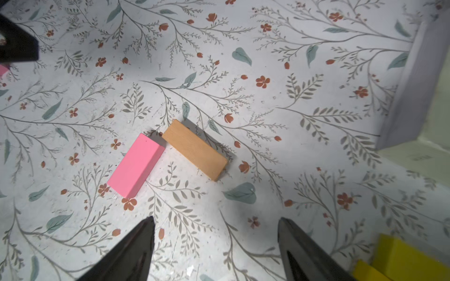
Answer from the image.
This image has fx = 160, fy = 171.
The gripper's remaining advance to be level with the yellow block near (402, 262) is 0.7 centimeters.
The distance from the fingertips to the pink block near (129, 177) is 11.7 centimeters.
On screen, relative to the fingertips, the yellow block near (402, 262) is lower.
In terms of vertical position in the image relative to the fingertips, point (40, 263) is further down.
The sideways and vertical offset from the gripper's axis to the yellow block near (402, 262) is 14.0 centimeters right and 4.6 centimeters down.
